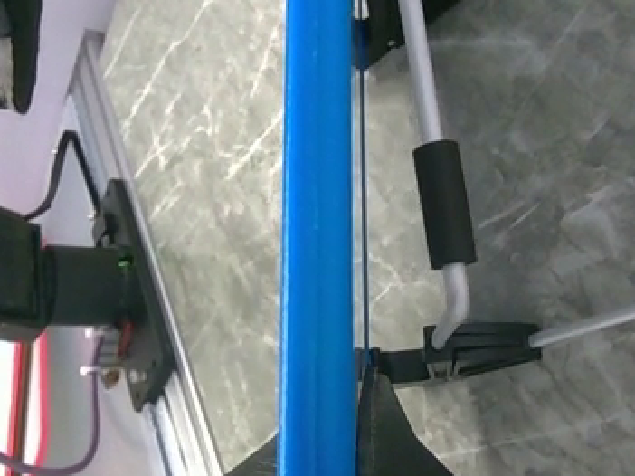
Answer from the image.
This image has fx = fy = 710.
Identify the one closer to the camera: the point at 87,263 or the point at 431,279. Answer in a sentence. -> Of the point at 431,279 and the point at 87,263, the one nearer the lens is the point at 431,279.
Between the point at 482,24 and the point at 192,149, how far is it, in mm? Answer in a sentence. -> Measured point to point, the point at 192,149 and the point at 482,24 are 278 millimetres apart.
Could you estimate how far the point at 482,24 is from the camera, in mm? Answer in a sentence. -> Measured from the camera, the point at 482,24 is 282 millimetres away.
What's the distance to the point at 427,13 from the camera position, in mm? Answer in a sentence. -> The point at 427,13 sits 299 millimetres from the camera.
